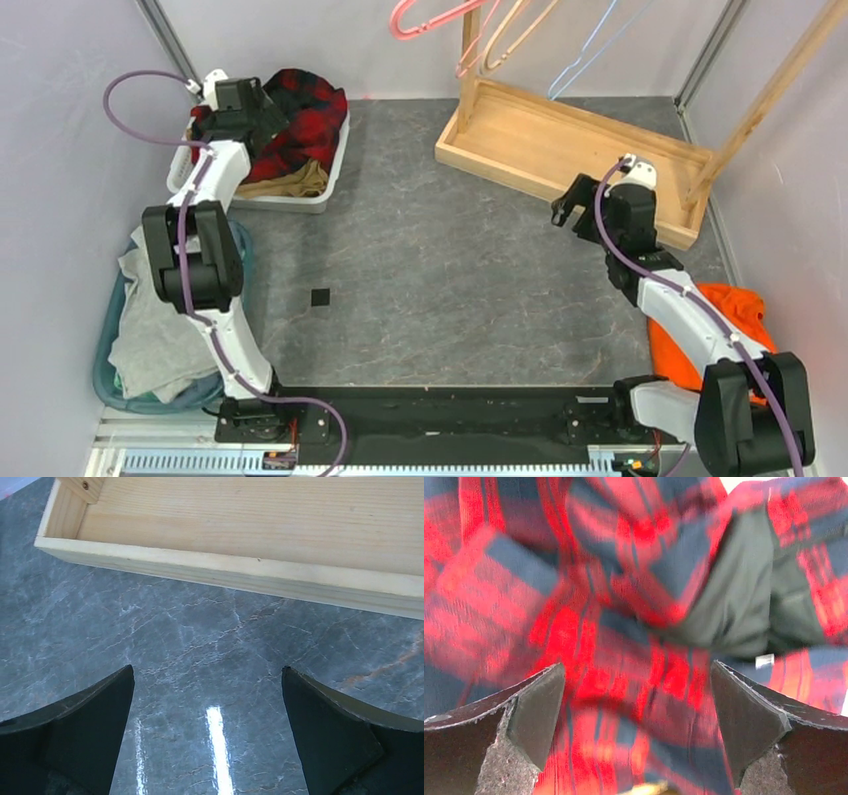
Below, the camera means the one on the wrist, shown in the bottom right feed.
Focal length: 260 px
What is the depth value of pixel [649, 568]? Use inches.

It's 7.0 in away.

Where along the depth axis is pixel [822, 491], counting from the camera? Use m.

0.176 m.

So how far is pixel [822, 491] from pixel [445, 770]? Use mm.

The distance is about 245 mm.

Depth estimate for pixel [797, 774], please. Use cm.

About 6.8 cm.

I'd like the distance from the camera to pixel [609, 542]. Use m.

Pixel [609, 542] sits about 0.179 m away.

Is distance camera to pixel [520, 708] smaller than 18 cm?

Yes.

